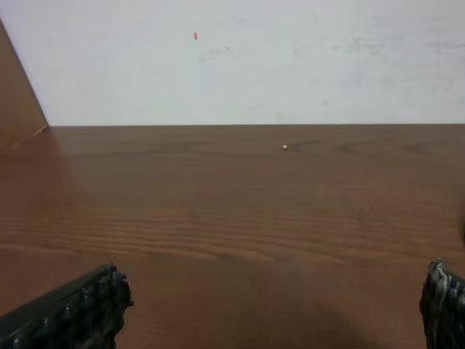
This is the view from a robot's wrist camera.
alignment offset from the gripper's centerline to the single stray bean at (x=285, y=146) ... right 1.2 centimetres and down 12.0 centimetres
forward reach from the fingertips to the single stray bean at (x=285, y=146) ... 43.0 centimetres
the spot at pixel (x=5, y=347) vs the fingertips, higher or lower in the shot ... lower
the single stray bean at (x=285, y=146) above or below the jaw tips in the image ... above
